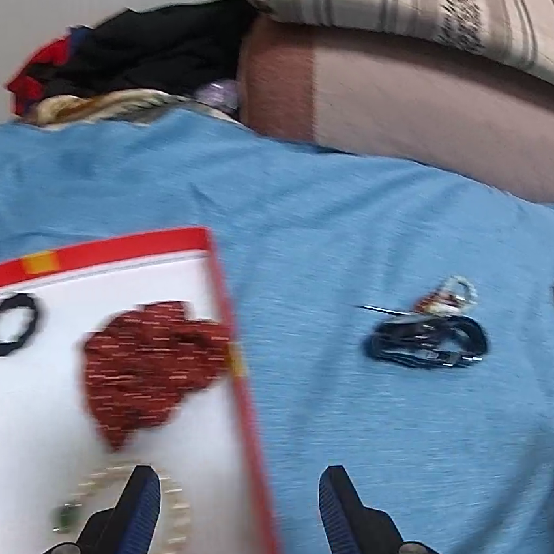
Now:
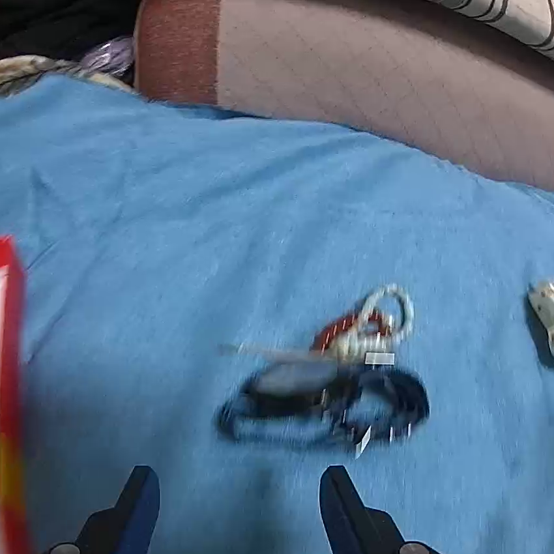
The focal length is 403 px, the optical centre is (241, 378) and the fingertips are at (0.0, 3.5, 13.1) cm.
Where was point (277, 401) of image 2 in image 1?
[397, 337]
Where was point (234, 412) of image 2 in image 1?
[373, 342]
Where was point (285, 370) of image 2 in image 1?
[400, 320]
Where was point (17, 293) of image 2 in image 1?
[214, 267]
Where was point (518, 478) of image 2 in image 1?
[552, 400]
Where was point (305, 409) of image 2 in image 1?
[414, 342]
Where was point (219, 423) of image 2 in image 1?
[365, 348]
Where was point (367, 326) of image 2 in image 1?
[445, 300]
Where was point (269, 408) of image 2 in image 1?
[393, 341]
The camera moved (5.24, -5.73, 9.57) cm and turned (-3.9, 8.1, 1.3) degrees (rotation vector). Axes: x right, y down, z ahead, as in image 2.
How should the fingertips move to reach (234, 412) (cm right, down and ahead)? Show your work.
Same point in image 1: (373, 342)
Lens distortion: small
Corrected for the turn = (373, 342) rotated by (3.9, -8.1, -1.3) degrees = (312, 314)
Shift in y = 314 - 412 = -98 px
Pixels from centre = 314 - 378 = -64 px
Depth = (focal length × move down - pixels from centre × move ahead) / shift = (403 × (-5.73) - (-64) × 9.57) / (-98) = (-2309.19 - (-612.48)) / (-98) = -1696.71 / (-98) = 17.3 cm
Right of the camera = (x - centre x) × depth / focal length = (234 - 241) × 17.3 / 403 = -0.3 cm
Down from the camera = (y - centre y) × depth / focal length = (412 - 378) × 17.3 / 403 = 1.5 cm
From the fingertips = (right, down, depth) - fingertips = (-0.3, 1.5, 17.3) - (0.0, 3.5, 13.1) = (-0.3, -2.0, 4.2) cm
Between the fingers? no
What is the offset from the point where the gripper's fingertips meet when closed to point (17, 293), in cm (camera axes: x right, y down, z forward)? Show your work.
Same point in image 1: (214, 267)
Lens distortion: too large to triangulate
Depth ≈ 18.3 cm
Right of the camera ≈ -11.6 cm
Down from the camera ≈ -4.4 cm
From the fingertips = (right, down, depth) - fingertips = (-11.6, -4.4, 18.3) - (0.0, 3.5, 13.1) = (-11.6, -7.9, 5.2) cm
Between the fingers? no
